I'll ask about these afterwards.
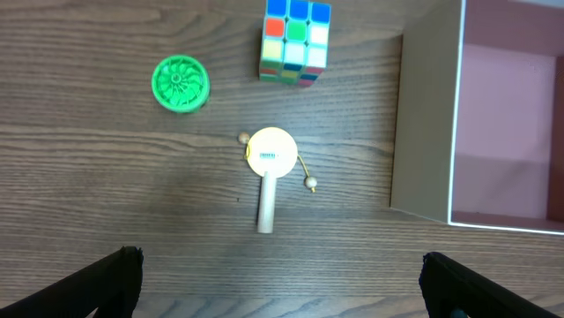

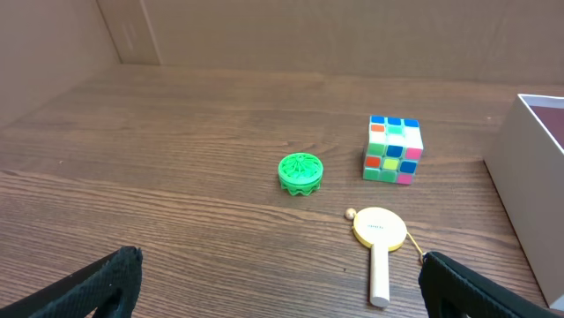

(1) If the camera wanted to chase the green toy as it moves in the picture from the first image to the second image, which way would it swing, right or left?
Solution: right
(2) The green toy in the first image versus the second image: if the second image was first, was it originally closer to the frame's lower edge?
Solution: yes
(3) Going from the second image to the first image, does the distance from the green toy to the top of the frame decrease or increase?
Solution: decrease
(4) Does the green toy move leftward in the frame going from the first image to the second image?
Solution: no
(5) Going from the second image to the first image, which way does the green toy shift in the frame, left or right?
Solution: left
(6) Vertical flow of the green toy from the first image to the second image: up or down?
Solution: down
